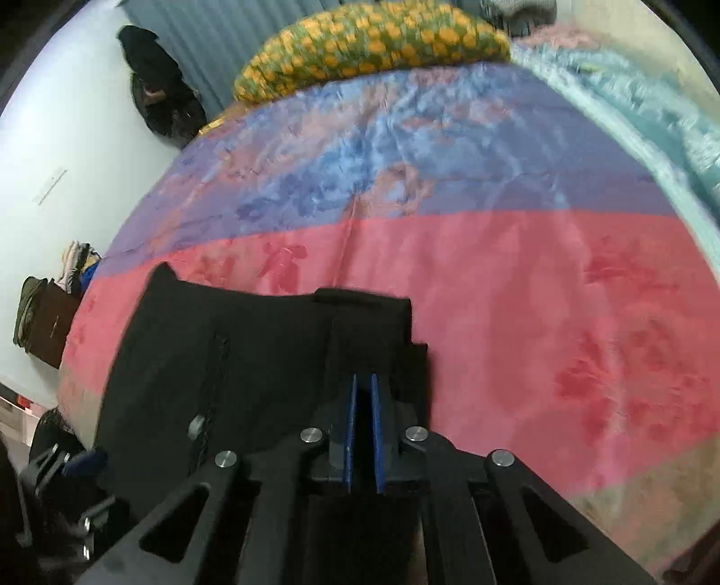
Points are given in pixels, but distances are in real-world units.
[INFO] Distance (point 315,245, point 240,378): 16.2cm.
[INFO] Distance (point 150,163, point 238,431): 264.6cm.
[INFO] Distance (point 237,229, point 499,102): 51.0cm.
[INFO] distance from camera to point 315,245: 26.7cm.
